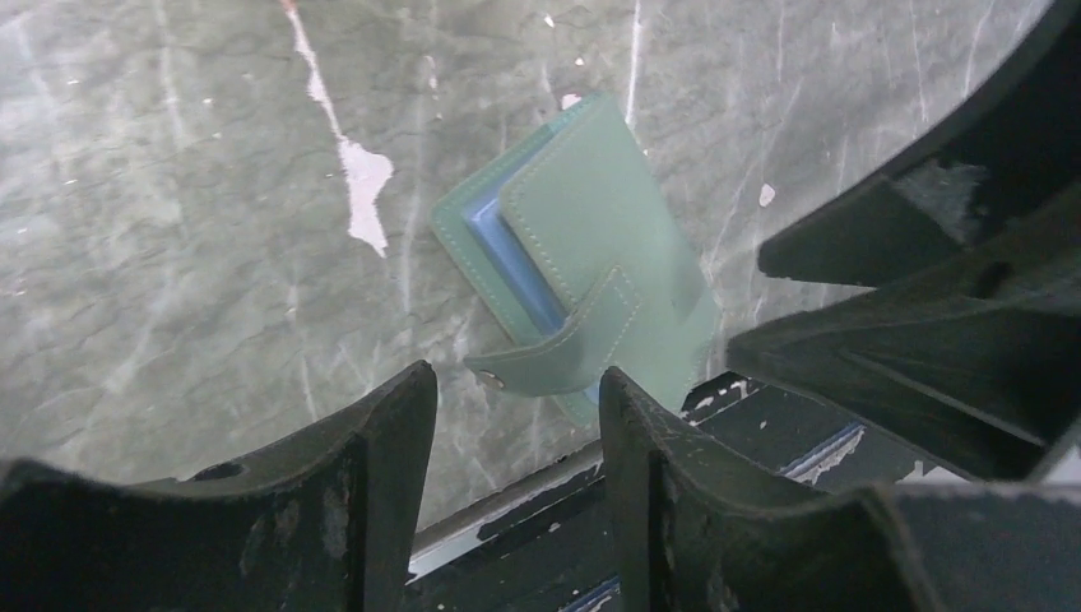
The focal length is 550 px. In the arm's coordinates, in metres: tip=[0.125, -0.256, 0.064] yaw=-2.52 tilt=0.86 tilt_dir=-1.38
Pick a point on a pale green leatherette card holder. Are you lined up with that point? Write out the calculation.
Pale green leatherette card holder: at (587, 219)
Where the gripper would land, going straight down: (452, 339)
Gap right in the picture ≈ 0.034 m
Gap up in the picture ≈ 0.042 m
Picture right, in the arm's axes = (cos(yaw), sin(yaw)) = (cos(-2.52), sin(-2.52)) = (-0.813, -0.582)
Picture up, in the arm's axes = (-sin(yaw), cos(yaw)) = (0.582, -0.813)
Move = gap right × picture right + gap up × picture up = 0.034 × (-0.813, -0.582) + 0.042 × (0.582, -0.813) = (-0.003, -0.054) m
Target = tip + move = (0.125, -0.256) + (-0.003, -0.054) = (0.122, -0.310) m
Length of the move = √((-0.003)² + (-0.054)²) = 0.054 m
Lined up (within 0.02 m)? 0.054 ≥ 0.02, so no
